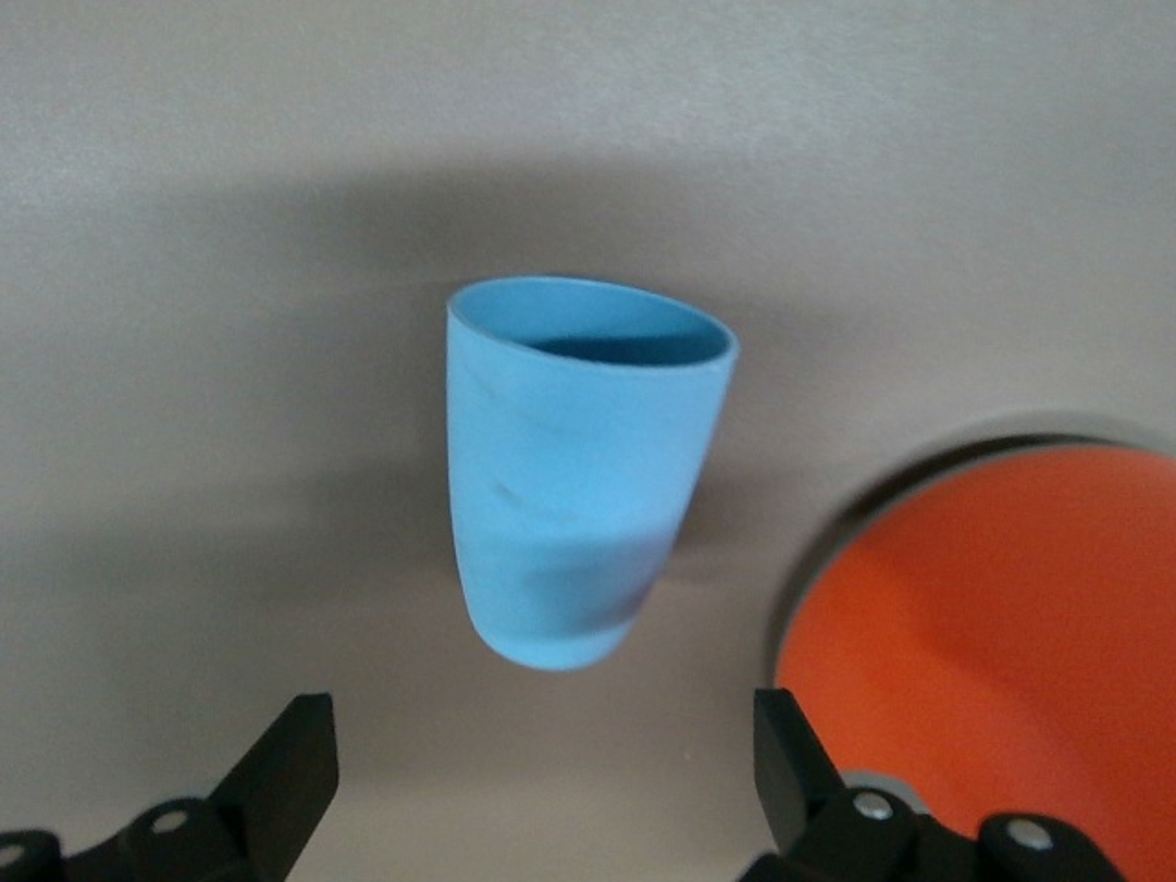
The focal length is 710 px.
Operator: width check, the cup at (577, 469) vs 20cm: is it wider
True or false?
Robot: false
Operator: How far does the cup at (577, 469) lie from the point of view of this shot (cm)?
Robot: about 18.1cm
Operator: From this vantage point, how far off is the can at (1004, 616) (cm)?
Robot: about 17.6cm
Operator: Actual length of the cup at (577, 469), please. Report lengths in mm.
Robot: about 121mm
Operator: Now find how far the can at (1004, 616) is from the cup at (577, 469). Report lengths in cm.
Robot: about 11.3cm
